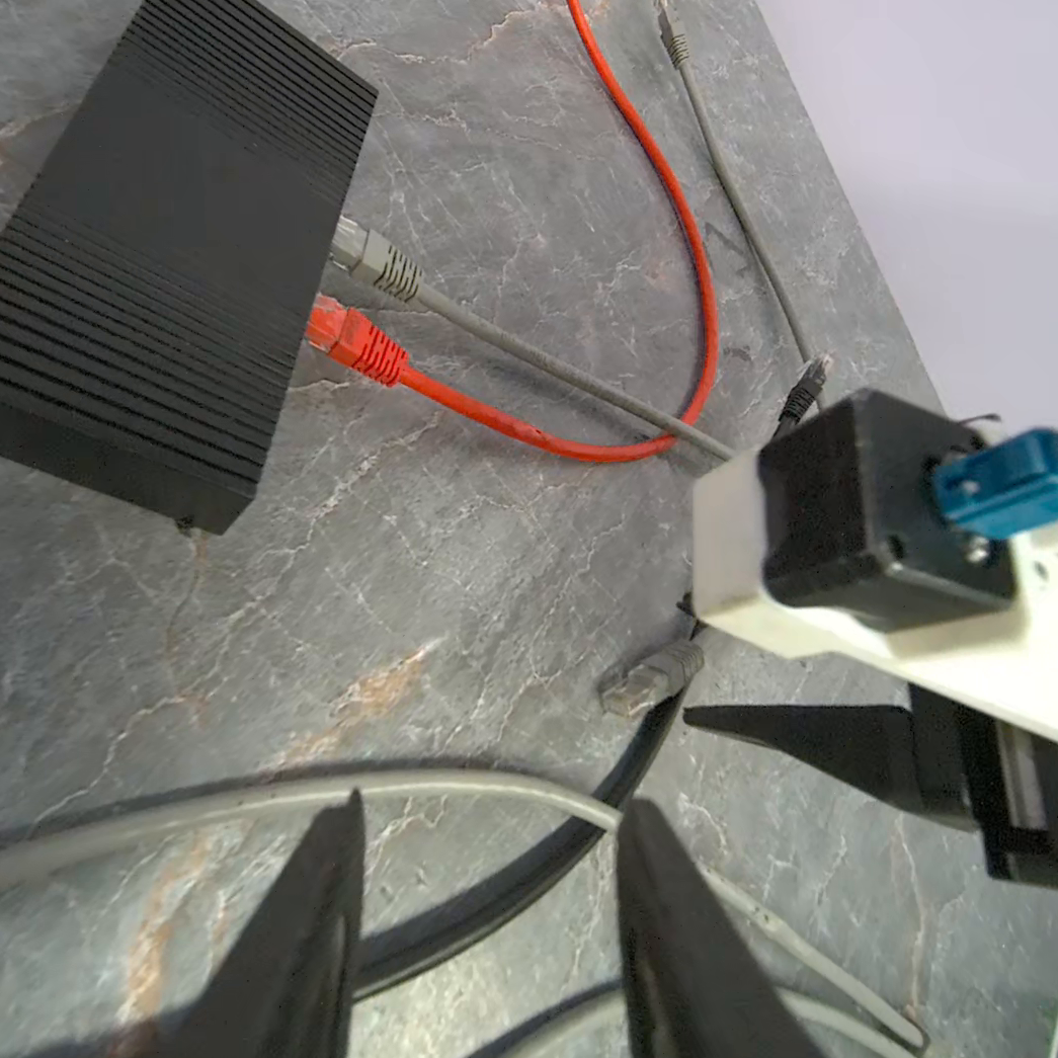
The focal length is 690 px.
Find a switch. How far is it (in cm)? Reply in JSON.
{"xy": [168, 246], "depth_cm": 16.2}
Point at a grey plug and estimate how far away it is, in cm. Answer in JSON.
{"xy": [378, 264], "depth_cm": 21.2}
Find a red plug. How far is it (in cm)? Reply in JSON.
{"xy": [355, 347], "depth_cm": 19.7}
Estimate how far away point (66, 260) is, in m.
0.148
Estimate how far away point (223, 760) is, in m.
0.160
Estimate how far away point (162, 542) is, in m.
0.167
